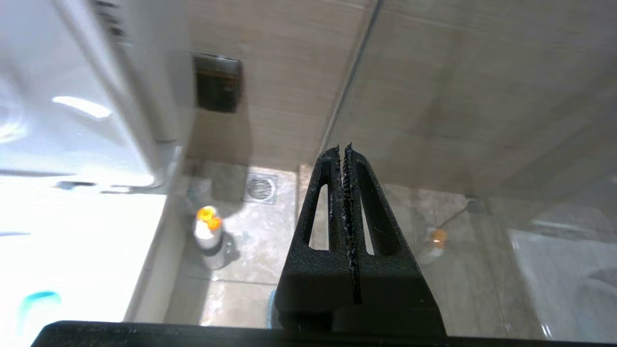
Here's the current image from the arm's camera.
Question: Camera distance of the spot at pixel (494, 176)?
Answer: 995 millimetres

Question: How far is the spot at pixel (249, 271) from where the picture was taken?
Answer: 845 millimetres

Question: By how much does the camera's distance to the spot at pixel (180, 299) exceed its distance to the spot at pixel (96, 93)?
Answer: 474 millimetres

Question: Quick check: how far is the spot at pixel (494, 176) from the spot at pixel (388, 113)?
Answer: 489 millimetres

